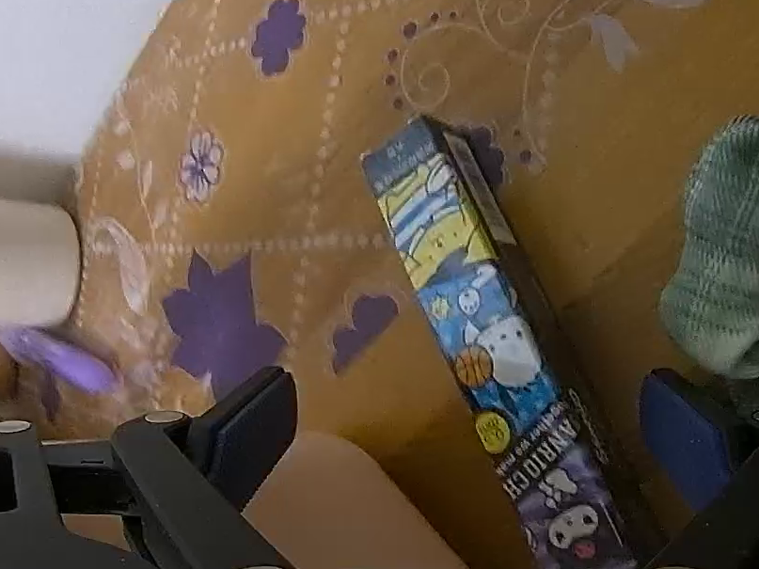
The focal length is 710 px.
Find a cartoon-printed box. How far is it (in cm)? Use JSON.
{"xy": [584, 515], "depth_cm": 13.8}
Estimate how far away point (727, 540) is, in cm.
6.9
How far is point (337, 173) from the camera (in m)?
0.213
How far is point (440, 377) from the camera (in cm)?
18.6
